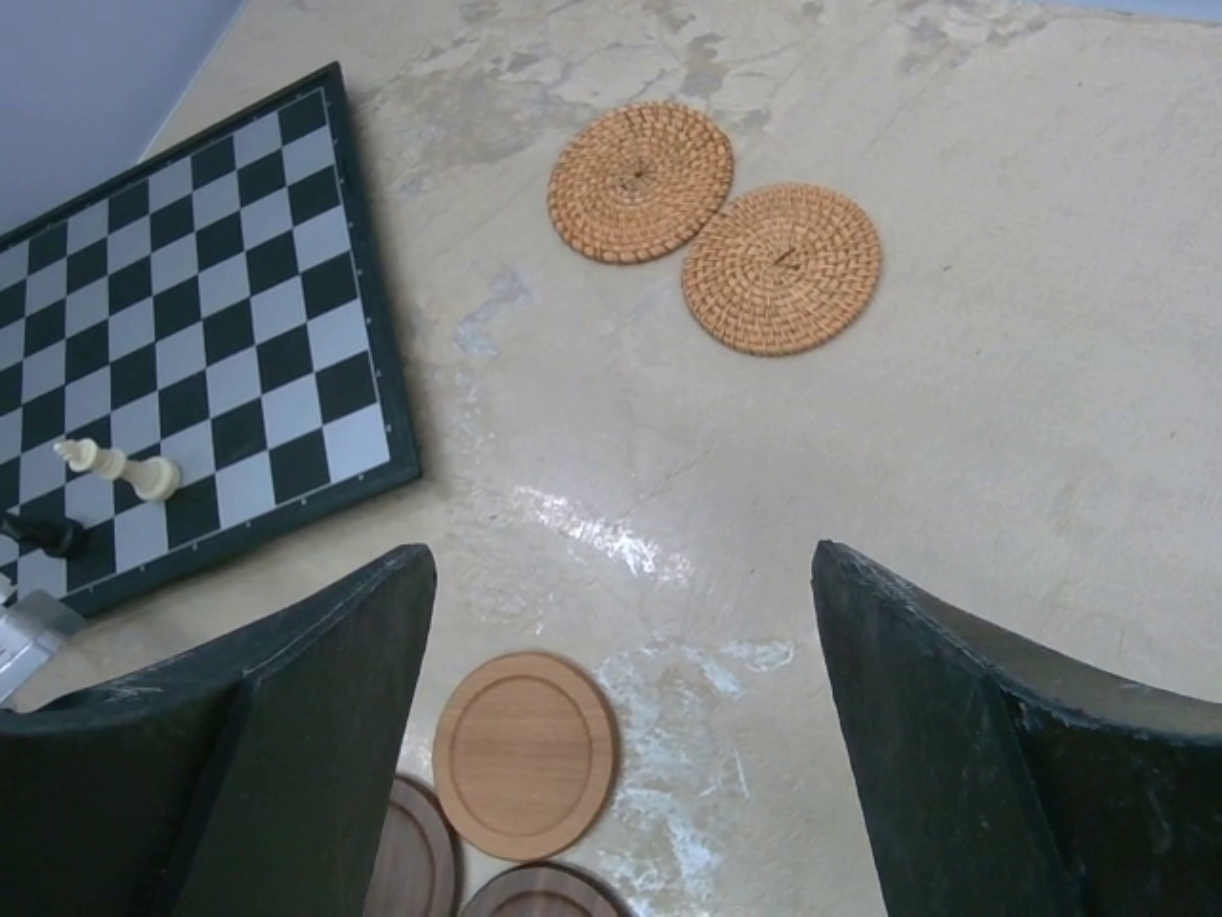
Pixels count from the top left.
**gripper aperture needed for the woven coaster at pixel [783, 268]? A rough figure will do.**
I'd put it at 10 centimetres.

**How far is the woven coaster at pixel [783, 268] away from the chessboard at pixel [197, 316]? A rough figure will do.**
I'd say 36 centimetres.

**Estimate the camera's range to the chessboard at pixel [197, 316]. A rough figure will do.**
46 centimetres or so.

